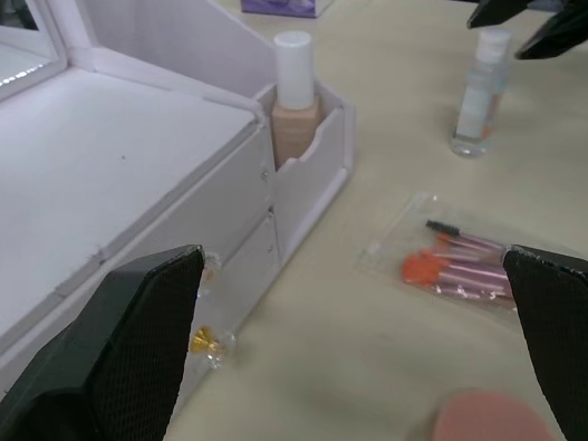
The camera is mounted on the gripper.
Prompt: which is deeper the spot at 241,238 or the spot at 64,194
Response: spot at 241,238

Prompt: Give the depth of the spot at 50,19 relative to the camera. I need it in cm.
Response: 23.8

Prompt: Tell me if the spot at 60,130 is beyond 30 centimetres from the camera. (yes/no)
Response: No

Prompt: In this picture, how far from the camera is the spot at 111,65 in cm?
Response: 24.2

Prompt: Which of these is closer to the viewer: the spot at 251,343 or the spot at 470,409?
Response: spot at 470,409

